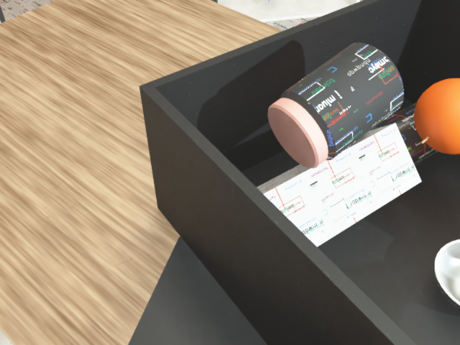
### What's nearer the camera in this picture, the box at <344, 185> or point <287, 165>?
the box at <344, 185>

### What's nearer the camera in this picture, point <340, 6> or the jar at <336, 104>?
the jar at <336, 104>

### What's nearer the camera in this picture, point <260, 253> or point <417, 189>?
point <260, 253>

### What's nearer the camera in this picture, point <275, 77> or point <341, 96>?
point <341, 96>

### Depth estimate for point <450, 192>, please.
601 millimetres

